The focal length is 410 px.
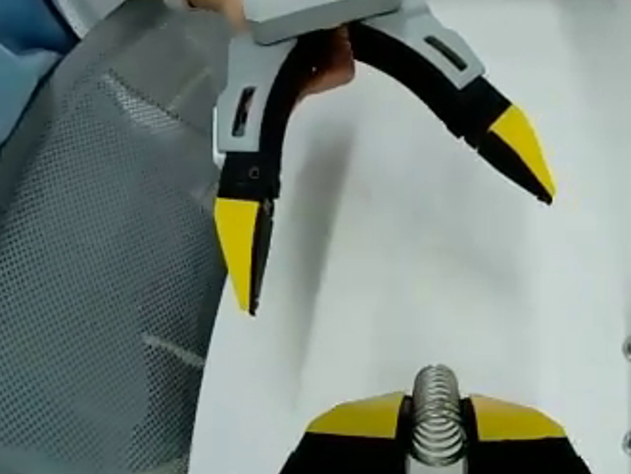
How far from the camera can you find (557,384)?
0.185 meters

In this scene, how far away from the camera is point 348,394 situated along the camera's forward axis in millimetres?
223

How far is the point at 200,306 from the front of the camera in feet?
1.010

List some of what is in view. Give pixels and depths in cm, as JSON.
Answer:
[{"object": "spring", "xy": [438, 409], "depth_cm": 10.4}]

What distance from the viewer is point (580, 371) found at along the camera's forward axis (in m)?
0.183

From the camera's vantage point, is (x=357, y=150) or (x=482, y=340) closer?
(x=482, y=340)

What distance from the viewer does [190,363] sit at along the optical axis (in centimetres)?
28.9

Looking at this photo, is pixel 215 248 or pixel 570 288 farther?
pixel 215 248

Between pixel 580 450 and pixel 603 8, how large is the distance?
18.57 inches

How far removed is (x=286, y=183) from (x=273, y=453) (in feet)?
0.645

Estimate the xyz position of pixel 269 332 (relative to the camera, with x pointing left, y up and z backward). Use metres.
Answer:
(0.032, -0.061, -0.258)

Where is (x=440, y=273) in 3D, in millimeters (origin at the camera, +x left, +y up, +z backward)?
(-76, -23, -242)

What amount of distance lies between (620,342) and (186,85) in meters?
0.376

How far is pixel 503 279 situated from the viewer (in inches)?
8.92

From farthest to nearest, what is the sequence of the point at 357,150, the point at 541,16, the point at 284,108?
the point at 541,16 → the point at 357,150 → the point at 284,108

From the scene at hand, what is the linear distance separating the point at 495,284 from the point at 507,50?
0.810 ft

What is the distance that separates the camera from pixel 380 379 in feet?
0.727

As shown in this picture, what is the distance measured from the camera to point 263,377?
0.803ft
